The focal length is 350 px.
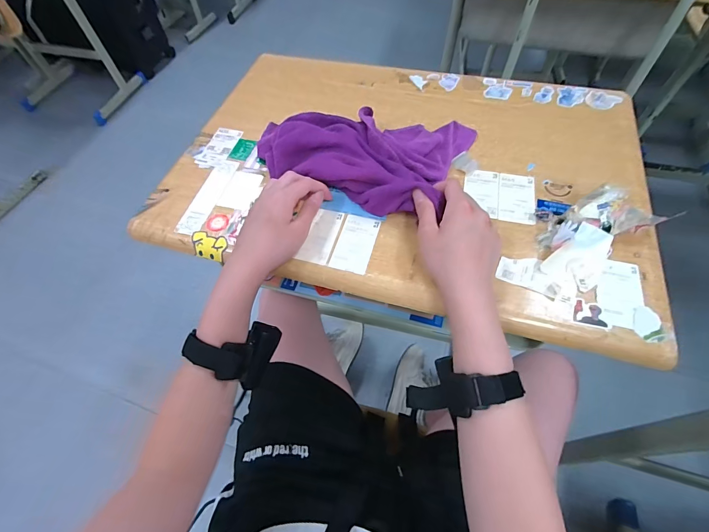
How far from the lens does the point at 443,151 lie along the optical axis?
444 millimetres

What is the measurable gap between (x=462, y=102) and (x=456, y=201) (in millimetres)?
262

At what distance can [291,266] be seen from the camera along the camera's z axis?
0.370 metres

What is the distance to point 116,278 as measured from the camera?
164.4 centimetres

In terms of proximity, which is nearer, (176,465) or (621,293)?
(176,465)

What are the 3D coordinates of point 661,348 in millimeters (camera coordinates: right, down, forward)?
(273, 74, 321)

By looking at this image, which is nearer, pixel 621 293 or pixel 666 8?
pixel 621 293

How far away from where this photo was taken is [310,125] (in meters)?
0.415

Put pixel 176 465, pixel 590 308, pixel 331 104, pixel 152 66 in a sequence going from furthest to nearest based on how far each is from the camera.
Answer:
1. pixel 152 66
2. pixel 331 104
3. pixel 590 308
4. pixel 176 465

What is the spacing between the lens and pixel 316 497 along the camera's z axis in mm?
393

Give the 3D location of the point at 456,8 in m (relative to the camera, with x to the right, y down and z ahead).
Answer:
(0.267, -0.677, 0.935)

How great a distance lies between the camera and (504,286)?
355mm

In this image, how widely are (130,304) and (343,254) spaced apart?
1.661 m

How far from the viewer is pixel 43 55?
200.7cm

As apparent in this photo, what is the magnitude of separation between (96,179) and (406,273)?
6.436 ft

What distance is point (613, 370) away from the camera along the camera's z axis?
1.356m

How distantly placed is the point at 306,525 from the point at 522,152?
1.653 ft

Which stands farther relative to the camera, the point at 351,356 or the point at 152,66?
the point at 152,66

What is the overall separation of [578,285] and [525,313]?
66 mm

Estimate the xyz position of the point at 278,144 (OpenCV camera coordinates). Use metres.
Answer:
(-0.090, -0.144, 0.411)

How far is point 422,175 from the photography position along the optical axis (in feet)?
1.368

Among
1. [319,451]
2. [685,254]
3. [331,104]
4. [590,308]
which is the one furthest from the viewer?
[685,254]

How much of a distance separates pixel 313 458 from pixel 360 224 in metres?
0.298
